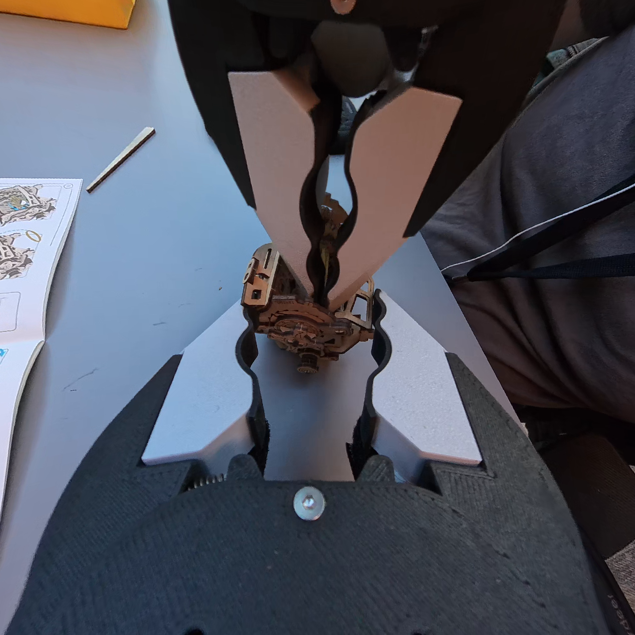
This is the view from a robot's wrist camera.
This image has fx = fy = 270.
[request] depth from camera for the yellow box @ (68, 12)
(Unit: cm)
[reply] 34.0 cm.
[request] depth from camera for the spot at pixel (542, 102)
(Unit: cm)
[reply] 24.0 cm.
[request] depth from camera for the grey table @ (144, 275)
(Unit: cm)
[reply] 19.6 cm.
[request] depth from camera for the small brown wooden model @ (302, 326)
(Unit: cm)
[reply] 12.7 cm.
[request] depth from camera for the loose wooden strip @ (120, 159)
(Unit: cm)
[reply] 24.4 cm.
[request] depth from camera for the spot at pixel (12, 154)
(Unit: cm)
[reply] 22.9 cm.
